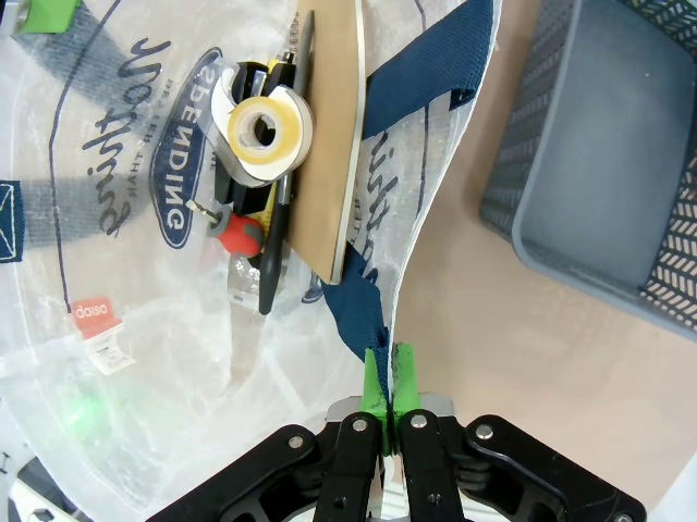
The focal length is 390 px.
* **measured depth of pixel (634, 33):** 27.3 centimeters.
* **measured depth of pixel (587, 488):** 6.8 centimeters.
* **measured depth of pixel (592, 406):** 39.0 centimeters.
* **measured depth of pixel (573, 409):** 39.1 centimeters.
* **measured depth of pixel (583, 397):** 38.7 centimeters.
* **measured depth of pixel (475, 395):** 38.6 centimeters.
